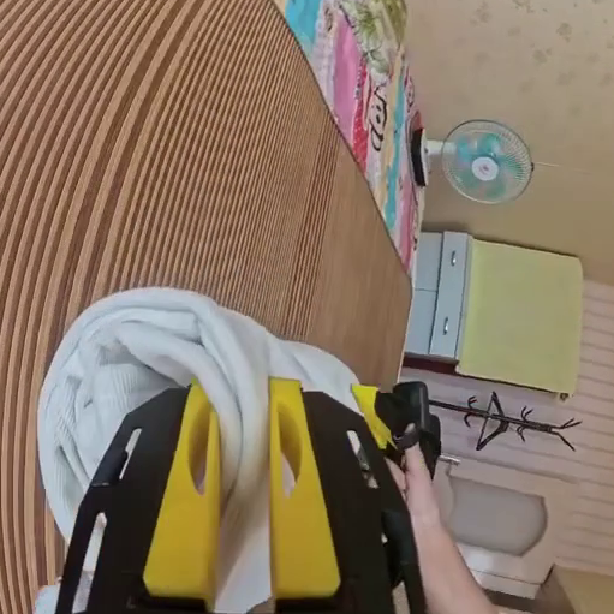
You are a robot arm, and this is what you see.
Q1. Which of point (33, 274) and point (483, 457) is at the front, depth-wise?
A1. point (33, 274)

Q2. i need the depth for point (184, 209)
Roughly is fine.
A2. 26 cm

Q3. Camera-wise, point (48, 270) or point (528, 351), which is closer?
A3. point (48, 270)

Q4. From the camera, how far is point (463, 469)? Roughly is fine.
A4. 235 cm

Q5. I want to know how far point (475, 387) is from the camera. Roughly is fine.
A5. 240 cm

